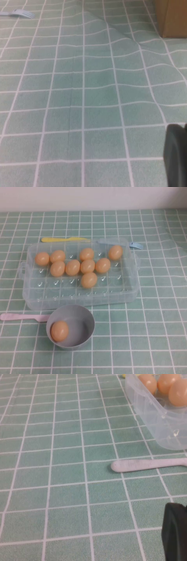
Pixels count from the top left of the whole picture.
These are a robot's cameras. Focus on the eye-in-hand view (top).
| the spot at pixel 97,65 camera range (metres) | 0.379 |
| Euclidean distance the spot at pixel 172,147 to the spot at pixel 3,141 (metres) | 0.224 |
| the spot at pixel 97,65 to the spot at pixel 126,172 straight line (metres) | 0.190 |
| depth reading for the spot at pixel 3,141 (metres) | 0.276 |
| the spot at pixel 46,145 distance to camera (metres) | 0.268 |
